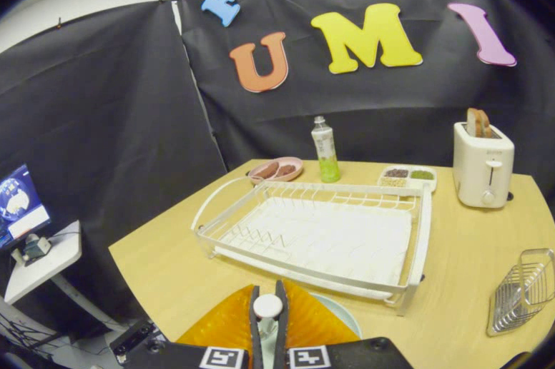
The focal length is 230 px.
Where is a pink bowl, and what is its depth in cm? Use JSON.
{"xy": [274, 170], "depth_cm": 83.5}
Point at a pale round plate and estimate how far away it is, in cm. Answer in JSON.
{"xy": [342, 312], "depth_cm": 23.3}
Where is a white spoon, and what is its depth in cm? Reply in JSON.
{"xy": [267, 307], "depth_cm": 10.4}
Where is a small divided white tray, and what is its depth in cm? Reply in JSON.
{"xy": [408, 177], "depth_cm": 56.7}
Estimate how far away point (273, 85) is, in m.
0.863
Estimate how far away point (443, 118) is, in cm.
54.9
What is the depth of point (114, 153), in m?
0.831
